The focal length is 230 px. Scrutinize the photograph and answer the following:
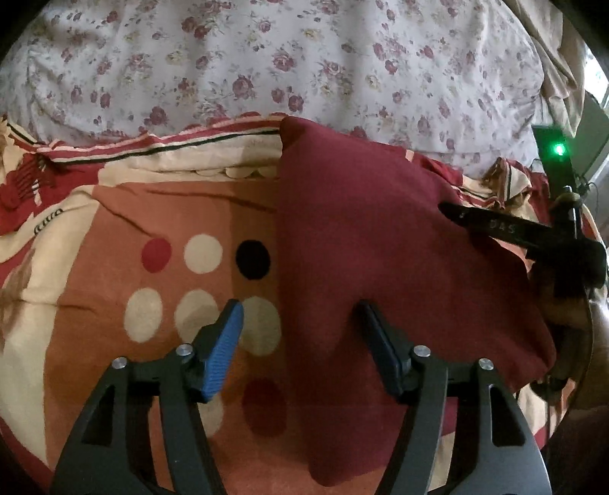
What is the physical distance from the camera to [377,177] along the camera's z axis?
0.155 m

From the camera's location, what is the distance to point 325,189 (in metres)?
0.145

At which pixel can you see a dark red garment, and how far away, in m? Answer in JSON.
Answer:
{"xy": [365, 243], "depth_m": 0.131}

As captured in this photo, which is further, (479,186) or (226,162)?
(479,186)

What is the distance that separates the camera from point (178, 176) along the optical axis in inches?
8.71

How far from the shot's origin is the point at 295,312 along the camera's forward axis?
0.380 ft

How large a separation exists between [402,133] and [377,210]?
22.4 centimetres

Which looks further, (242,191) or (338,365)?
(242,191)

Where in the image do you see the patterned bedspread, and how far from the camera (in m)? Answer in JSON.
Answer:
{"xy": [113, 304], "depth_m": 0.118}

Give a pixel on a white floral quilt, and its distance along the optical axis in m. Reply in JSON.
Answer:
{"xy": [289, 64], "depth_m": 0.218}

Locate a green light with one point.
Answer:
(559, 148)

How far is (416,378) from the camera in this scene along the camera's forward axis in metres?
0.064

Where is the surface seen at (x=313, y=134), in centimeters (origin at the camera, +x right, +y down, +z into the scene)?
(1.0, -9.1, 17.0)

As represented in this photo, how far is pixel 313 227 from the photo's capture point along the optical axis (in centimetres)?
13.5

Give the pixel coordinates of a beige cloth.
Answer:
(560, 57)

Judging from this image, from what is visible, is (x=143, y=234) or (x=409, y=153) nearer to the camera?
(x=143, y=234)

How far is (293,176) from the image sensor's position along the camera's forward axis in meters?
0.156

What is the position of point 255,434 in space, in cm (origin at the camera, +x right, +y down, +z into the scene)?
(-2.3, 9.2, 8.9)

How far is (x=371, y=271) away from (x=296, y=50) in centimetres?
27.2

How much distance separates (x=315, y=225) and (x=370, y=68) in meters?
0.262

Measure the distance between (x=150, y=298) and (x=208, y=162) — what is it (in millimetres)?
165

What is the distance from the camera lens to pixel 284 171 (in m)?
0.163
